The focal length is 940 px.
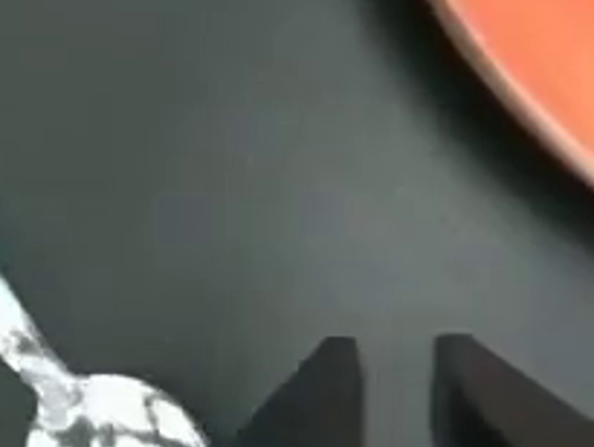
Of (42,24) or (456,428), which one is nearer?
(456,428)

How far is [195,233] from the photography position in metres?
0.224

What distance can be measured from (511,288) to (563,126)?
0.046 meters

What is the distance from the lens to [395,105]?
233 millimetres

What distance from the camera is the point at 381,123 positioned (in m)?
0.232

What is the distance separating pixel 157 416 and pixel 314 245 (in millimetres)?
54

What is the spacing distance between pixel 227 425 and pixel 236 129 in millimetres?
70

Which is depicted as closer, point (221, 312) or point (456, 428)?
point (456, 428)

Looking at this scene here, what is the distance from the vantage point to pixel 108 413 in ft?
0.700

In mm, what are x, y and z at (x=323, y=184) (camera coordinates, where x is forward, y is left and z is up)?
(229, -6, 10)

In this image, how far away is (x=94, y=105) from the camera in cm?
22.6

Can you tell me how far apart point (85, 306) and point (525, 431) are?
157mm

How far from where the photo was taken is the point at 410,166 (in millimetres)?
231

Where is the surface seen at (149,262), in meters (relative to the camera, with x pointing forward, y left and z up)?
(0.223, 0.035, -0.009)

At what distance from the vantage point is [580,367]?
23.0 cm

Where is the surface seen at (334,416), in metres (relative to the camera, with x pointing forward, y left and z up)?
(0.083, -0.003, -0.017)

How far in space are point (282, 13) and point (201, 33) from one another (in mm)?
21

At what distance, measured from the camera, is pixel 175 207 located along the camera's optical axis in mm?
224

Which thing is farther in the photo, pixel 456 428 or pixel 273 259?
pixel 273 259

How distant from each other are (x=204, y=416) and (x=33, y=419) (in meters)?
0.039

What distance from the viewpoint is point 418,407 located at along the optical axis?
22.4 centimetres
